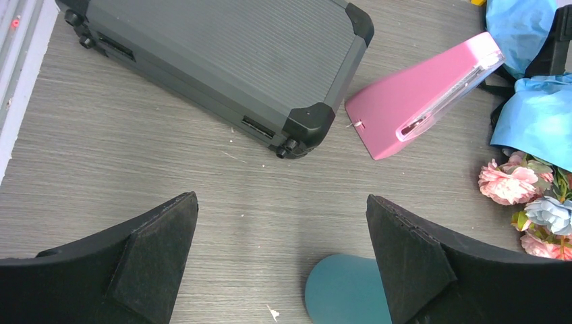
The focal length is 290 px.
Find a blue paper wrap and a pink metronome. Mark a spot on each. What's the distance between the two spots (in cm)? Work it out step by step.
Blue paper wrap: at (533, 129), depth ≈ 47.9 cm
Pink metronome: at (394, 109), depth ≈ 38.4 cm
Difference in the image plane ≈ 26.8 cm
Depth difference = 47.9 - 38.4 = 9.5 cm
Straight-line distance = sqrt(difference in the image plane^2 + depth difference^2) = sqrt(26.8^2 + 9.5^2) = 28.4 cm
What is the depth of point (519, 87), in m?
0.506
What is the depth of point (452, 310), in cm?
7.3
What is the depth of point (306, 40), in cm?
35.2
